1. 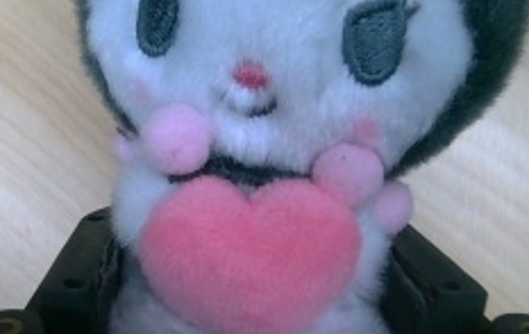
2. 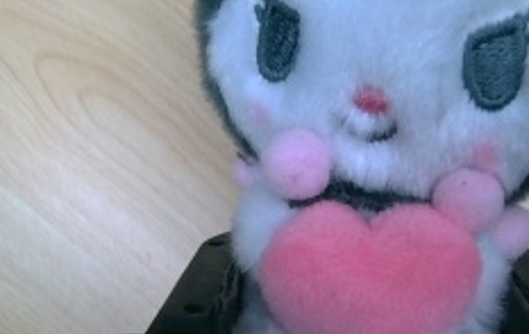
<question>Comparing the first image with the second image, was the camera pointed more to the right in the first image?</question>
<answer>yes</answer>
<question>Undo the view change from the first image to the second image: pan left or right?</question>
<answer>right</answer>
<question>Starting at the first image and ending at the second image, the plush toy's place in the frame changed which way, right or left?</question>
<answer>right</answer>
